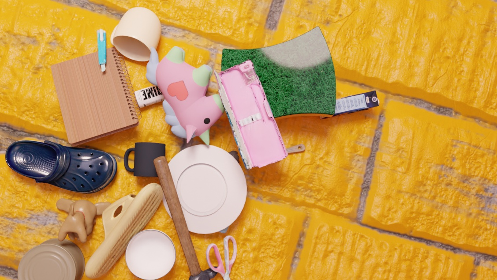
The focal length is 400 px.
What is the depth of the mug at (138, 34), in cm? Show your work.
Endpoints: (152, 11), (124, 56)
Actual span ≈ 12.3 cm
Span in pixels = √((152 - 124)² + (56 - 11)²) = 53 px
Depth = focal length · actual span / span in pixels = 400 · 12.3 / 53 = 92.8 cm
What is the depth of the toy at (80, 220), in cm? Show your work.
Endpoints: (56, 204), (110, 204)
Actual span ≈ 12.3 cm
Span in pixels = 110 - 56 = 54 px
Depth = focal length · actual span / span in pixels = 400 · 12.3 / 54 = 91.1 cm
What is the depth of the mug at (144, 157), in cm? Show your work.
Endpoints: (124, 155), (165, 155)
Actual span ≈ 9.6 cm
Span in pixels = 165 - 124 = 41 px
Depth = focal length · actual span / span in pixels = 400 · 9.6 / 41 = 93.7 cm
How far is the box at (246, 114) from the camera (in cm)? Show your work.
Endpoints: (232, 66), (267, 165)
Actual span ≈ 22.1 cm
Span in pixels = √((267 - 232)² + (165 - 66)²) = 105 px
Depth = focal length · actual span / span in pixels = 400 · 22.1 / 105 = 84.2 cm
